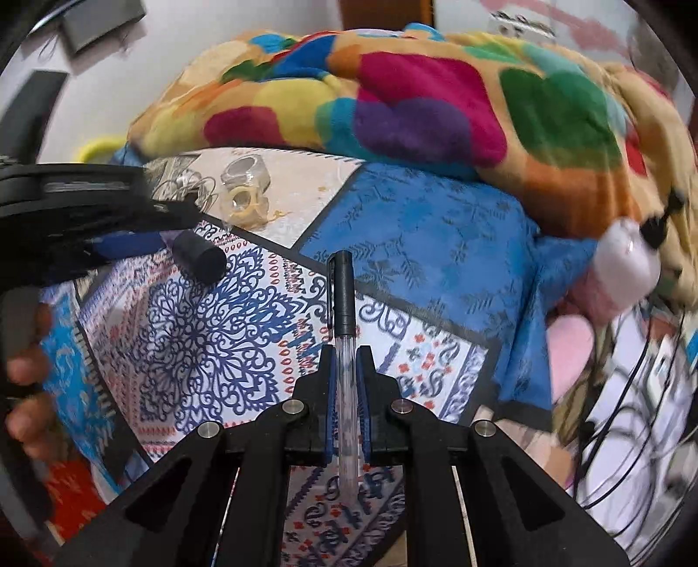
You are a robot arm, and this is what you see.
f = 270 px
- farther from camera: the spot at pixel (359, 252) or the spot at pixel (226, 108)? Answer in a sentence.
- I think the spot at pixel (226, 108).
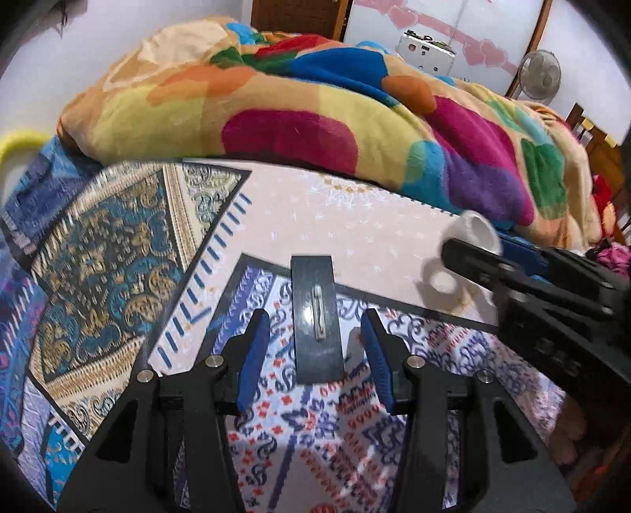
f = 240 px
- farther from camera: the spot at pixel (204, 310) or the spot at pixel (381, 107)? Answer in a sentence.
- I think the spot at pixel (381, 107).
